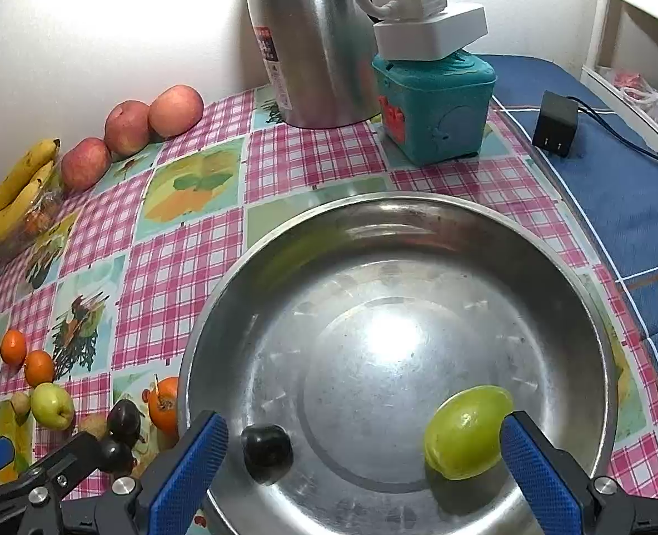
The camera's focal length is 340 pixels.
Point (553, 111) — depth? Tell me briefly.
Answer:
Roughly 24.2 cm.
The green fruit at (466, 431) to the black charger at (558, 125), how far? Tell me briefly.
Answer:
27.4 cm or so.
How far is the dark plum at (266, 452) from me, looking through this camera? Tell me briefly.
Answer:
I'd estimate 15.3 cm.
How far into the scene is point (156, 451), counting from the camera? Tell me briefly.
Answer:
It's about 18.1 cm away.
